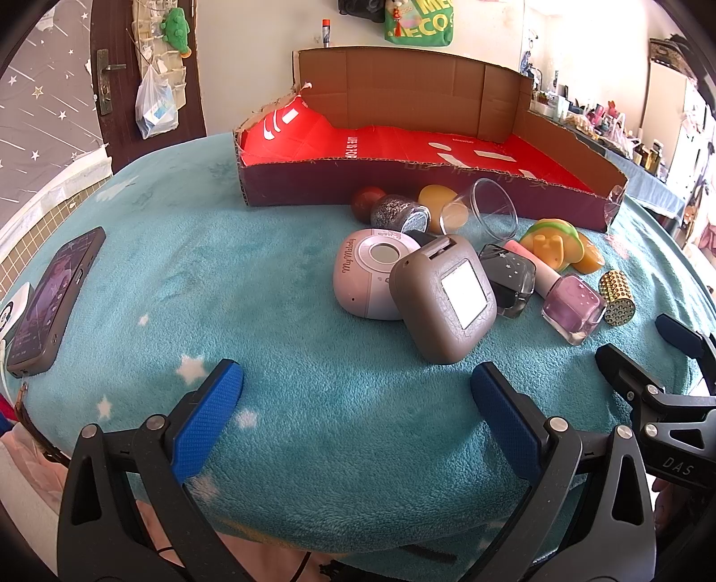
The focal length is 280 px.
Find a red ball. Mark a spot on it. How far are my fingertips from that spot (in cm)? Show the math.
Where the fingertips would meet: at (355, 358), depth ≈ 13.1 cm
Red ball: at (367, 199), depth ≈ 17.4 cm
Ahead = object depth - fingertip depth = 17.4 - 13.1 = 4.3 cm
Right of the fingertips ≈ 0.8 cm
Down from the fingertips ≈ -9.1 cm
Distance = sqrt(ahead^2 + right^2 + down^2) = sqrt(4.3^2 + 0.8^2 + (-9.1)^2) = 10.1 cm
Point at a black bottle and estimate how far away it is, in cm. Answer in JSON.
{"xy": [510, 278], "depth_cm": 12.3}
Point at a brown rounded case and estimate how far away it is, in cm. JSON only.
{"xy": [443, 300], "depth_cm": 10.0}
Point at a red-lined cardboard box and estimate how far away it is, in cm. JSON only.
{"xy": [403, 148], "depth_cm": 29.2}
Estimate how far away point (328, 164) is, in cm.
16.9
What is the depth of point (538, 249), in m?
0.142
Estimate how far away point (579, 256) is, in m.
0.133
